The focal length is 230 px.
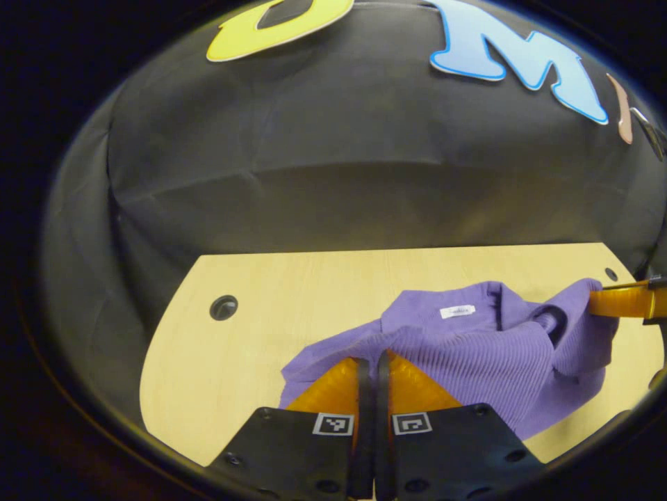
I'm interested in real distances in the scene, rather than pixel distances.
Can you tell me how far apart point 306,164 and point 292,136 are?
58mm

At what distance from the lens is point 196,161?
0.34 m

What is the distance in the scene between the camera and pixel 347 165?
1.064ft

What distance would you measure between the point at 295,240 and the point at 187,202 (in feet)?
0.91

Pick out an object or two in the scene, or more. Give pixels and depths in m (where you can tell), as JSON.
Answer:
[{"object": "black cloth wall", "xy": [344, 153], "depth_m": 0.312}, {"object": "wooden table", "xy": [262, 326], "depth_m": 0.328}, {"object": "purple ribbed garment", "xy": [483, 348]}, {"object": "white label", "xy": [457, 311], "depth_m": 0.279}]

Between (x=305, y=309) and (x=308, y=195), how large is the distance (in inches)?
8.38

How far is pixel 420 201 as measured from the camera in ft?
1.14

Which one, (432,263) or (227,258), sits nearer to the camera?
(432,263)

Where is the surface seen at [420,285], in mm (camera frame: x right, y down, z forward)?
(147, 68, 353)

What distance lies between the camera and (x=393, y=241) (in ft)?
1.35

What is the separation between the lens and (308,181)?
351 mm

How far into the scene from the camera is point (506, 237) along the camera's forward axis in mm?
365

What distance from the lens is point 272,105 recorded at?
0.27 meters

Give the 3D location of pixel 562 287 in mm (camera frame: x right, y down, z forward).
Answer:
(469, 85, 269)

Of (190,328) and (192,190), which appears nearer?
(190,328)

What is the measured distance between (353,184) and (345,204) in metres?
0.04

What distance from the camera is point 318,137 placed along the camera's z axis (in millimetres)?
300

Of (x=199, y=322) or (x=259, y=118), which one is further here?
(x=199, y=322)
